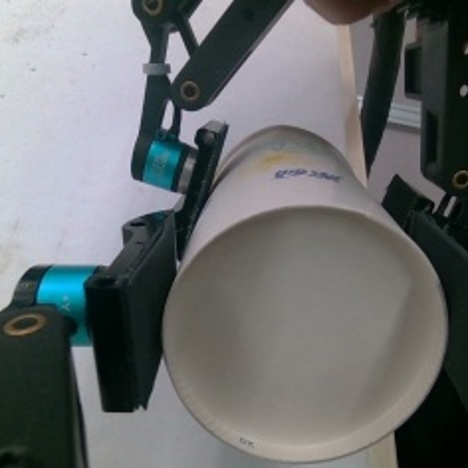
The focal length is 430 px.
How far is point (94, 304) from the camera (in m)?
0.073
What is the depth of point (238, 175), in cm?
10.2
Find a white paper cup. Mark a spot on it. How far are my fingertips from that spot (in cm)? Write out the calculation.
Where the fingertips would meet: at (290, 266), depth ≈ 11.4 cm
White paper cup: at (304, 320), depth ≈ 8.1 cm
Forward = object depth − fingertip depth = 8.1 − 11.4 = -3.3 cm
Right of the fingertips ≈ 0.0 cm
Down from the fingertips ≈ 0.8 cm
Total distance = √(forward² + right² + down²) = √((-3.3)² + 0.0² + 0.8²) = 3.4 cm
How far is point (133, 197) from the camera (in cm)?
22.1
